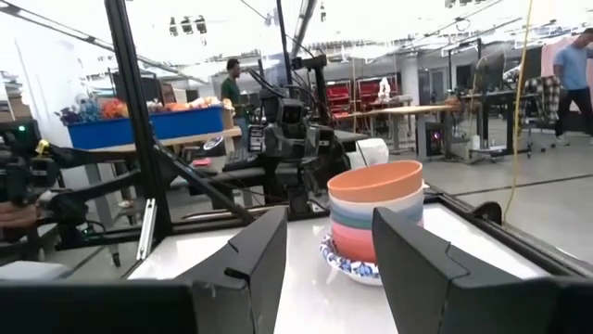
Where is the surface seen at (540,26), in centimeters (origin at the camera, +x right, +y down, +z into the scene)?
(406.9, -239.2, 502.9)

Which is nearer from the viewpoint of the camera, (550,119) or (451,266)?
(451,266)

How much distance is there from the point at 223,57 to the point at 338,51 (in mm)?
2084

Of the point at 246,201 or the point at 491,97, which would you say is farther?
the point at 491,97

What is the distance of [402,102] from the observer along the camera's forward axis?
5623mm

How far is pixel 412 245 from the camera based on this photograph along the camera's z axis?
0.238 ft

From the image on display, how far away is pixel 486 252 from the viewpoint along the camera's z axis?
0.54 meters

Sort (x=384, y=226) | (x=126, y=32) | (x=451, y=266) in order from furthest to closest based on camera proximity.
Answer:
(x=126, y=32) > (x=384, y=226) > (x=451, y=266)

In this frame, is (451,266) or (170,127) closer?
(451,266)

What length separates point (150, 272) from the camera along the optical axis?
659 mm

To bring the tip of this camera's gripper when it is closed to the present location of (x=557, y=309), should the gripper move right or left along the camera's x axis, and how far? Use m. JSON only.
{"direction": "right", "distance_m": 0.021}

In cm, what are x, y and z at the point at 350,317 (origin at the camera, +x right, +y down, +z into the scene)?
(7.2, 21.1, 42.3)

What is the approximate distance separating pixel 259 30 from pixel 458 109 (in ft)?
12.23

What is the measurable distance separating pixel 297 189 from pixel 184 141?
204.1 centimetres

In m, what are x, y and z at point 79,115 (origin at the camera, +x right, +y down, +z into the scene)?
(-1.851, -0.442, 2.501)

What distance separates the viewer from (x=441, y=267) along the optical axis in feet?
0.20

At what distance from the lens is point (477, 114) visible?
5.23 meters

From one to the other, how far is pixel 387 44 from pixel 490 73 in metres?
1.85

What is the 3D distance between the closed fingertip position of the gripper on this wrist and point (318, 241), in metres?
0.58

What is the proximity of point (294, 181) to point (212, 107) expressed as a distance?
2139 millimetres

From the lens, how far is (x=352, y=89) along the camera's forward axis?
558.2 centimetres

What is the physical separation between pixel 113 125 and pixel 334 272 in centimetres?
245.5

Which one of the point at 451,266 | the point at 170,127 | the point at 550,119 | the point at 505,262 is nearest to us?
the point at 451,266

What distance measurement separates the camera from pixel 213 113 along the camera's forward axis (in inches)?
106.02

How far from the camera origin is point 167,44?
16.494 ft

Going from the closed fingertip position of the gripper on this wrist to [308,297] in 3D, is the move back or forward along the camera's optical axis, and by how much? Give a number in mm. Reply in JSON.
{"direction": "forward", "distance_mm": 372}

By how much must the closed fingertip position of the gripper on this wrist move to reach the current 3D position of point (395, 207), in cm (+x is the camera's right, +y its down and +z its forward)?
(13.0, 3.9, 33.2)
